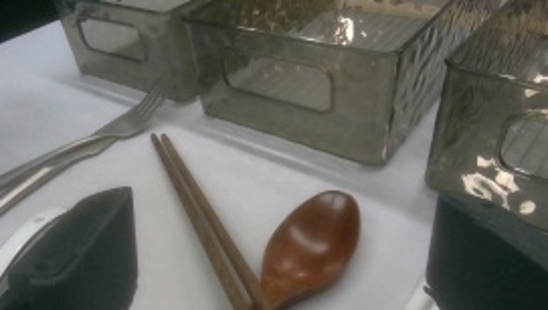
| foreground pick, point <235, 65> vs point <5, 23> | point <235, 65> |
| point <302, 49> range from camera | 10.2 in |
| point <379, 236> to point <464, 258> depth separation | 5.9 in |
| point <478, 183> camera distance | 9.3 in |
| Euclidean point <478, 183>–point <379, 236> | 2.3 in |
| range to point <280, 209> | 10.0 in |
